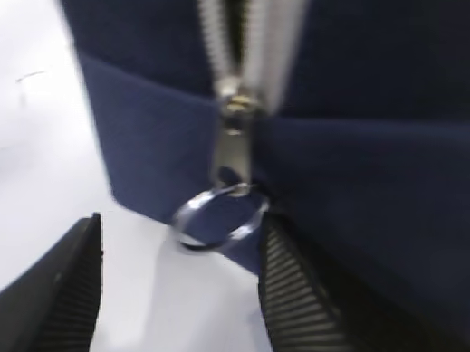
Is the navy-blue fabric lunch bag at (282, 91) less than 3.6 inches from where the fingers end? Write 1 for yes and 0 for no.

1

